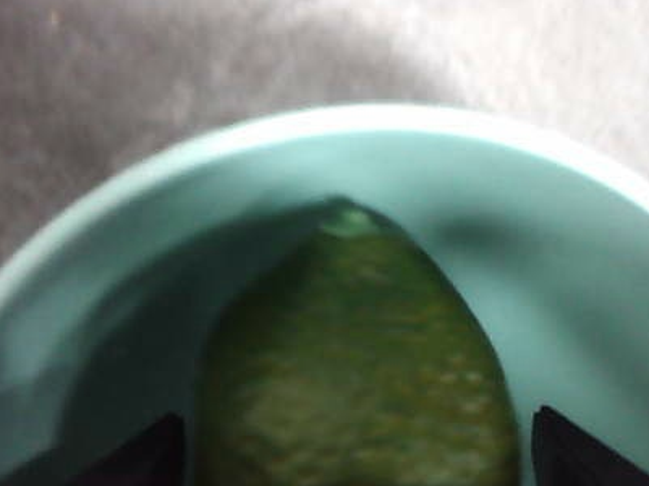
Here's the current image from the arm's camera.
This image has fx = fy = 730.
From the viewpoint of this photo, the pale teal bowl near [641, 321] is 112 millimetres away.
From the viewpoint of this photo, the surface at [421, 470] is 93 millimetres away.
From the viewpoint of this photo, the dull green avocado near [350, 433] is 94 millimetres away.
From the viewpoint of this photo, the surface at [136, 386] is 129 millimetres away.
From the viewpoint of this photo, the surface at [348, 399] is 96 millimetres away.
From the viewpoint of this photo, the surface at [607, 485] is 92 millimetres away.
